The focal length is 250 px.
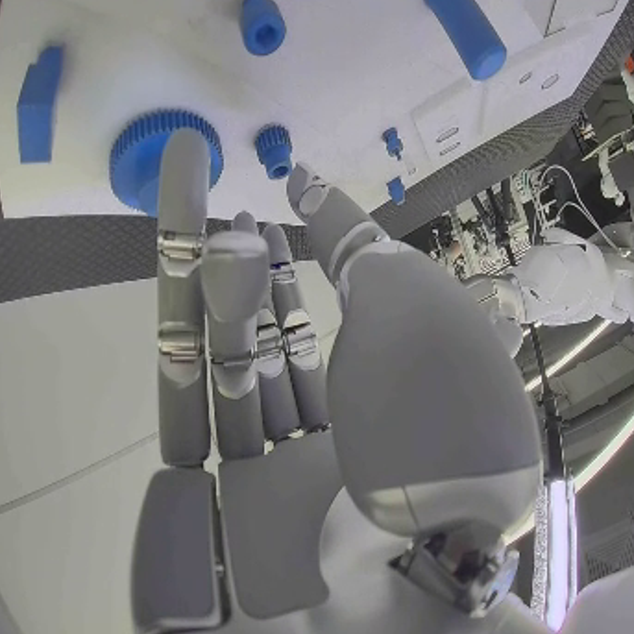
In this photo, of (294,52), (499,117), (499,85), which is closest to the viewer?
(294,52)

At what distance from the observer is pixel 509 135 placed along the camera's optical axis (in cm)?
25.8

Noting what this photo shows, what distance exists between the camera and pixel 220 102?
0.098m

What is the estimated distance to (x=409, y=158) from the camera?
8.76 inches

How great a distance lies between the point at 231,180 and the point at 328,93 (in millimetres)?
83

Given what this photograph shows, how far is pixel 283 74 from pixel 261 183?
3.58 inches

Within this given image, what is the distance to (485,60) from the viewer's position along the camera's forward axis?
0.054 m

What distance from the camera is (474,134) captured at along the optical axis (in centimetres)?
20.9

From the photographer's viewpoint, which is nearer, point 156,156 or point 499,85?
point 156,156

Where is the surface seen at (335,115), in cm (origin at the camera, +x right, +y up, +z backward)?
(1.0, 10.2, -13.7)

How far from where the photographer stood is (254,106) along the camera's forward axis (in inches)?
4.26

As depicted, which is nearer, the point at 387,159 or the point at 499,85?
the point at 499,85

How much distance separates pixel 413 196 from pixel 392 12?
0.334m

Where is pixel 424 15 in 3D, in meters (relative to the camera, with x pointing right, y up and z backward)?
(0.048, 0.115, -0.076)

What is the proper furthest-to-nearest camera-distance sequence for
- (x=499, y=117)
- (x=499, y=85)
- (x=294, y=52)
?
1. (x=499, y=117)
2. (x=499, y=85)
3. (x=294, y=52)

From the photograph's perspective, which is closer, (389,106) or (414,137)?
(389,106)

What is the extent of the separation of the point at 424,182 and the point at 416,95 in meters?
0.211

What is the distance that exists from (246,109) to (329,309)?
3.825 ft

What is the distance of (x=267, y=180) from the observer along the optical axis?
0.588 ft

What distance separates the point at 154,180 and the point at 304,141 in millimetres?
99

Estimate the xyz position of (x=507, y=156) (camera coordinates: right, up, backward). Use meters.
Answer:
(0.352, 0.235, -0.337)

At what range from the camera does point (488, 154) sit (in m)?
0.303

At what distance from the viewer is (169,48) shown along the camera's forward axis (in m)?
0.062
